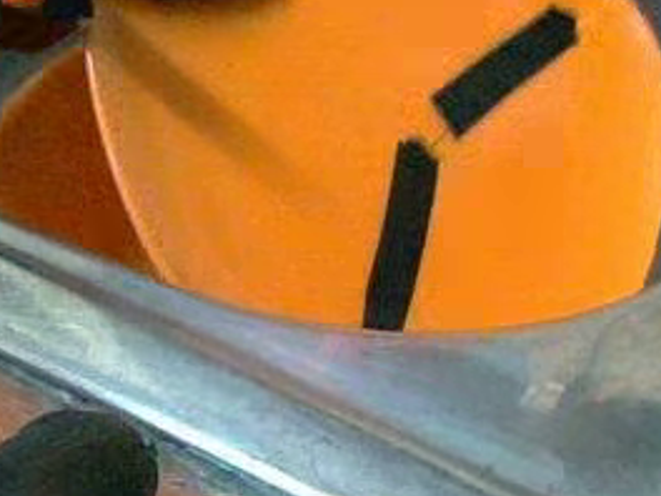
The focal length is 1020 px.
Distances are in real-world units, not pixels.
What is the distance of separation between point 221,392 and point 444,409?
0.123 feet

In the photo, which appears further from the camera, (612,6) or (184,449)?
(612,6)

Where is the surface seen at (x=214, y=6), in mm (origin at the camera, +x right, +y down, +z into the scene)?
(-35, -74, 326)

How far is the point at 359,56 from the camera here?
35.4 cm

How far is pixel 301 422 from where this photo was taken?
164 millimetres

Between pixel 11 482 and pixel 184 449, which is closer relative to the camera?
pixel 11 482

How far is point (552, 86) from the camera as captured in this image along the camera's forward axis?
38.0cm

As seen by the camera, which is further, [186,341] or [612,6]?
[612,6]

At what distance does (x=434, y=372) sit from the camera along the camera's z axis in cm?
17.6

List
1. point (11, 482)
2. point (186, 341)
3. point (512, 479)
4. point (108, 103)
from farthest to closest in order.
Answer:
point (108, 103), point (186, 341), point (512, 479), point (11, 482)

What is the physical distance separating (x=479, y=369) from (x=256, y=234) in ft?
0.453

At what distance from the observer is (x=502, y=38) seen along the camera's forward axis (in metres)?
0.384

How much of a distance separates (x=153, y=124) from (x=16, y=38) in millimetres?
42

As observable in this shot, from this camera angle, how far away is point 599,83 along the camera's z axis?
379mm

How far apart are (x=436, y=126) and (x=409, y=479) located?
0.220m

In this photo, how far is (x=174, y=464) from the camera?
16.0 centimetres

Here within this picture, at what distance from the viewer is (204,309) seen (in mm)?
187

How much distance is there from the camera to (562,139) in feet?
1.201

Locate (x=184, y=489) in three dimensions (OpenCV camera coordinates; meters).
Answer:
(-0.023, 0.038, 0.157)

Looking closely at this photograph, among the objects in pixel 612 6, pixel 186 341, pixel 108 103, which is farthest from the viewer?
pixel 612 6

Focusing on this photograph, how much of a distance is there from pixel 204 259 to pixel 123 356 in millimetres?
112

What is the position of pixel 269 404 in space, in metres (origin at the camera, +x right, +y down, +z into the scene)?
(-0.010, 0.026, 0.167)
